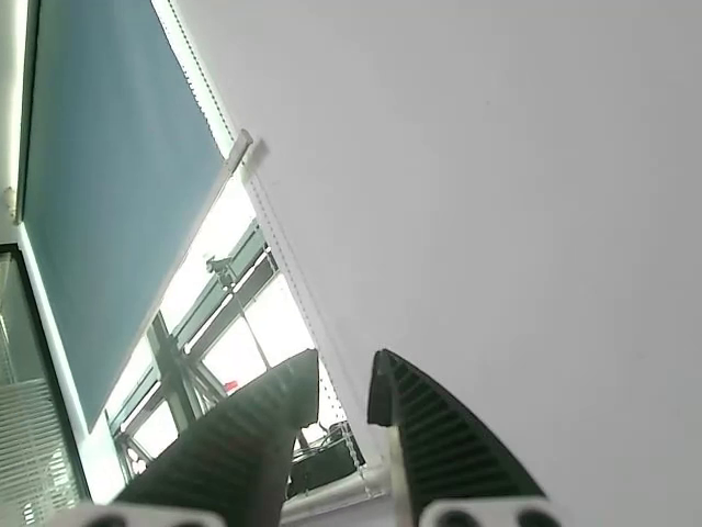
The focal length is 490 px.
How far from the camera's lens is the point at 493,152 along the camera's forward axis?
50.6cm

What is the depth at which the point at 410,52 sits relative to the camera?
573 millimetres

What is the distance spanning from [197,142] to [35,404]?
275.4 cm

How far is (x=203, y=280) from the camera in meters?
1.502

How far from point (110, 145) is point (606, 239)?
1.696 metres

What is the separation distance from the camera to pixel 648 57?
0.388 m

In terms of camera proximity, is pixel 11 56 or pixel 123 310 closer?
pixel 123 310

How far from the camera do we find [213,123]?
1000 mm

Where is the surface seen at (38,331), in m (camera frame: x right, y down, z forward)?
(-2.154, 0.443, 3.308)

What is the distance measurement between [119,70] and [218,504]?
1738mm

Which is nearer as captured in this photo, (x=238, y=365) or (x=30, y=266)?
(x=238, y=365)

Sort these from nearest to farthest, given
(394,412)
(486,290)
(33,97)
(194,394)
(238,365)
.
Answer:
(394,412)
(486,290)
(238,365)
(194,394)
(33,97)

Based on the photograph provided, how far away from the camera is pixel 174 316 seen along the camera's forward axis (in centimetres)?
168.8

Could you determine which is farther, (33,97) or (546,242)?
(33,97)

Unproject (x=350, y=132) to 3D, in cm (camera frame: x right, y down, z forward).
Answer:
(-1.6, -17.9, 66.9)

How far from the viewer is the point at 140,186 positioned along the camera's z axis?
1.532 meters

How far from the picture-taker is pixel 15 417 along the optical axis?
301.2cm

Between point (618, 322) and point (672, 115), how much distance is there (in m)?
0.175

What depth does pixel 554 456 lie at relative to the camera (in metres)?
0.504

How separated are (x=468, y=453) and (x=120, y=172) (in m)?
1.807

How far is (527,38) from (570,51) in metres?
0.046

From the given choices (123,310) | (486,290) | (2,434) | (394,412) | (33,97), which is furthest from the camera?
(2,434)

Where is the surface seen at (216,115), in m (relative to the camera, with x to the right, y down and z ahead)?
(-0.288, -0.294, 0.983)
